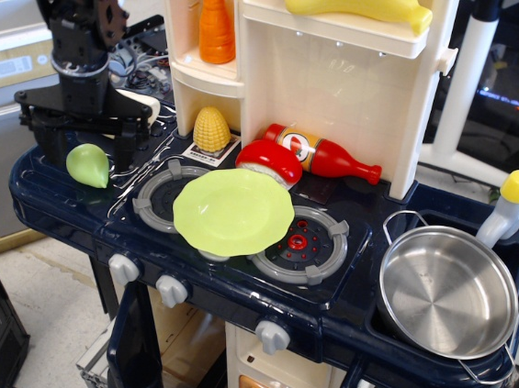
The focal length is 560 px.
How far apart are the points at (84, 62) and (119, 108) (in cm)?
5.7
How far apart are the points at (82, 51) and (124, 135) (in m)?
0.081
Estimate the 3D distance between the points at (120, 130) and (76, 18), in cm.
10.1
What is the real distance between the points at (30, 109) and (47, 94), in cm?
2.3
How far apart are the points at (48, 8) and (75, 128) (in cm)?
10.4
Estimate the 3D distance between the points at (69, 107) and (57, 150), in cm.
6.3
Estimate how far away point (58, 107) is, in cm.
42.8
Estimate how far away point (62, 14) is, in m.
0.371
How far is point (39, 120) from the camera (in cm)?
43.6
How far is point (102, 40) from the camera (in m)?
0.376
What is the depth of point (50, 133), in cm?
44.2
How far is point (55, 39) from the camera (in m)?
0.380
